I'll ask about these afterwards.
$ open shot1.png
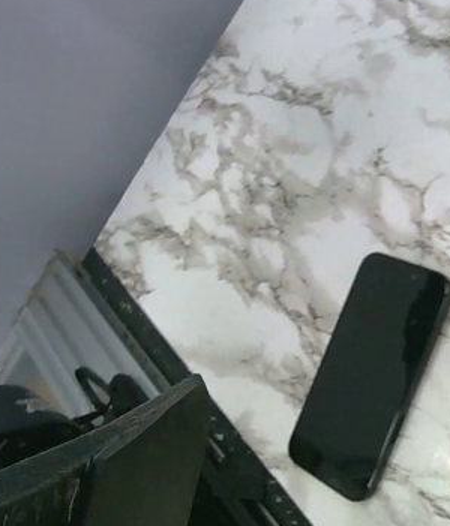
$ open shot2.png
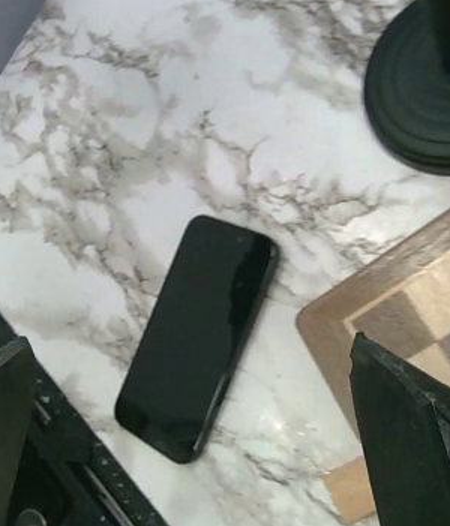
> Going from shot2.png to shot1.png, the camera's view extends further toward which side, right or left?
Left.
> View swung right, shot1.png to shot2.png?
Yes.
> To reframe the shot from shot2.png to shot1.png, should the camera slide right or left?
Left.
